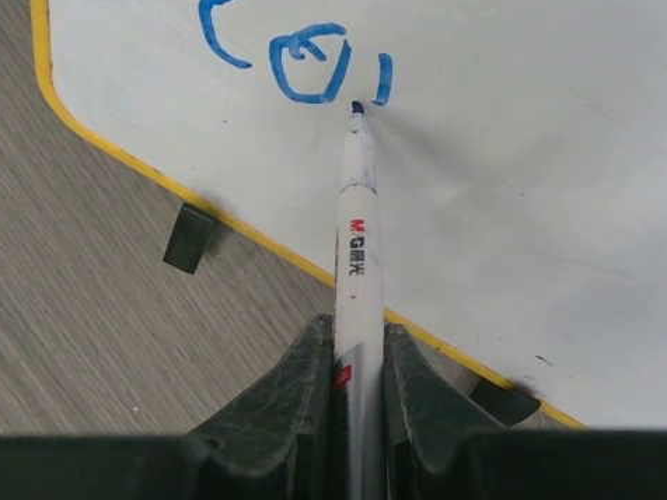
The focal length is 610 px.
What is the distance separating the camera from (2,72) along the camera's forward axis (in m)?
0.248

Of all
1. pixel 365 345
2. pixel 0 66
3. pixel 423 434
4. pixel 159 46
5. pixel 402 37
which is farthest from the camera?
pixel 0 66

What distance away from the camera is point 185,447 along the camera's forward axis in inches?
1.57

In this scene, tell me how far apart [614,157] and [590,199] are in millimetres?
15

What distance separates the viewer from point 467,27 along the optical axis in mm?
139

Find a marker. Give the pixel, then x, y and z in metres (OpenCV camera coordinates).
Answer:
(356, 227), at (0.005, -0.005, 0.134)

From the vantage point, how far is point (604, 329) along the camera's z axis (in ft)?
0.638

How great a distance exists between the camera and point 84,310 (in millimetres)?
259

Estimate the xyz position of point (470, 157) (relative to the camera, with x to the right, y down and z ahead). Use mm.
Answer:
(38, -26, 167)

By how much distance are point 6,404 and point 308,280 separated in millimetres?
139

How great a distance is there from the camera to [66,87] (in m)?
0.213

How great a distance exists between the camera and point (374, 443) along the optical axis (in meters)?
0.104

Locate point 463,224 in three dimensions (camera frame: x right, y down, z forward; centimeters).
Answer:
(4.0, -0.8, 18.6)

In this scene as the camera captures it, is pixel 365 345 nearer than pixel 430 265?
Yes

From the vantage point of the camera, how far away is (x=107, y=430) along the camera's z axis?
26.5 cm

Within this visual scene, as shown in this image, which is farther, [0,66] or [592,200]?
[0,66]

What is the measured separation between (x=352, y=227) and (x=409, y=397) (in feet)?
0.161

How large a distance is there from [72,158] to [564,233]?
0.193m
